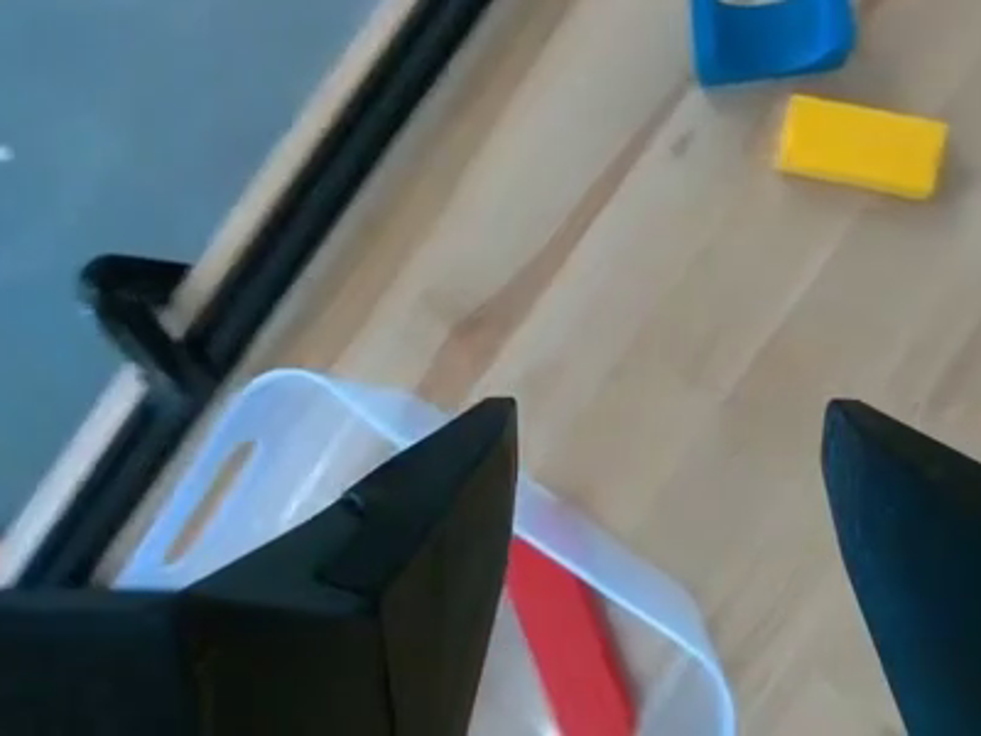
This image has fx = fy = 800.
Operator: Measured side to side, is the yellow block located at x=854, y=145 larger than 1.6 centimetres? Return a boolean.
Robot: true
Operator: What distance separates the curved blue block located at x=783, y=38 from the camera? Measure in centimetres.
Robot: The camera is 32.5 centimetres from the curved blue block located at x=783, y=38.
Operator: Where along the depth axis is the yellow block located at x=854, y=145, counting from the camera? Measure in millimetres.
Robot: I'd estimate 313 millimetres.
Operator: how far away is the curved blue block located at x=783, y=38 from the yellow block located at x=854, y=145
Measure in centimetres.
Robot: I get 5.5 centimetres.
